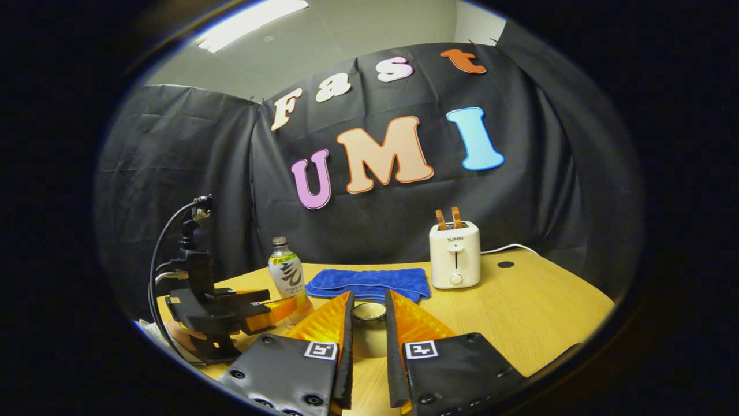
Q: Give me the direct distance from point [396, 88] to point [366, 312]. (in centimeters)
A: 103.2
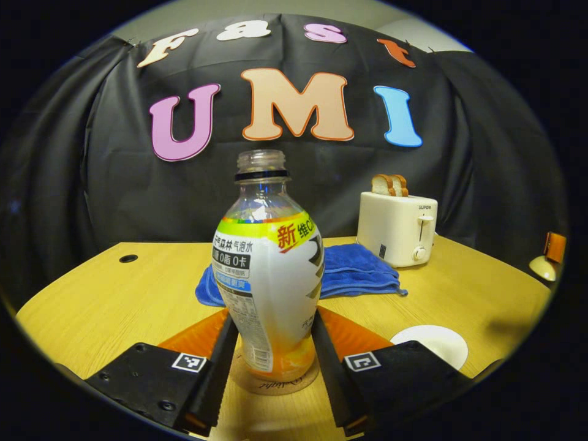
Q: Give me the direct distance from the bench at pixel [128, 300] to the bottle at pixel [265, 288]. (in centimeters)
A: 30.1
